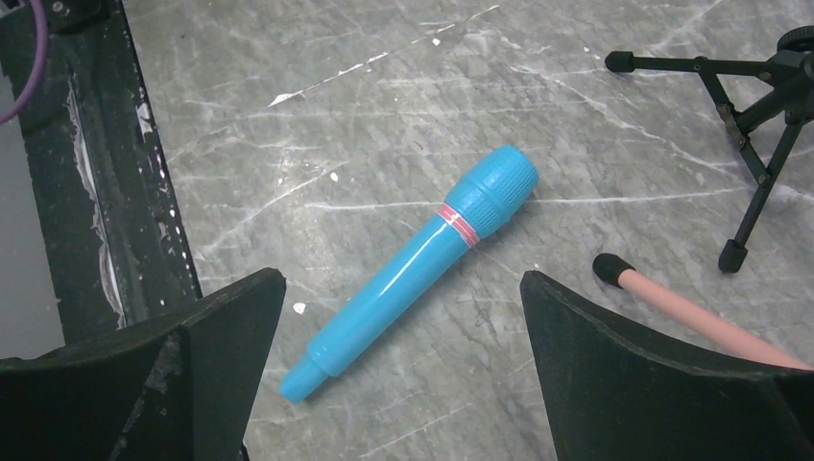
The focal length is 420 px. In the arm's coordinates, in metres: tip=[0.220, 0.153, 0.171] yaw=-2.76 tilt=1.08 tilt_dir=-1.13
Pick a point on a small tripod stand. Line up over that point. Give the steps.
Small tripod stand: at (787, 71)
Spot straight below the gripper: (434, 299)
Error right in the picture: about 0.207 m
Error up in the picture: about 0.121 m
Picture right, in the arm's axes = (cos(yaw), sin(yaw)) = (cos(-2.76), sin(-2.76)) = (-0.928, -0.372)
Picture up, in the arm's axes = (-sin(yaw), cos(yaw)) = (0.372, -0.928)
Move = error right * picture right + error up * picture up = 0.207 * (-0.928, -0.372) + 0.121 * (0.372, -0.928) = (-0.147, -0.189) m
Goal = tip + move = (0.220, 0.153) + (-0.147, -0.189) = (0.073, -0.036) m
Distance to move = sqrt((-0.147)^2 + (-0.189)^2) = 0.239 m
Lined up to begin with (within 0.02 m)? 0.239 >= 0.02, so no
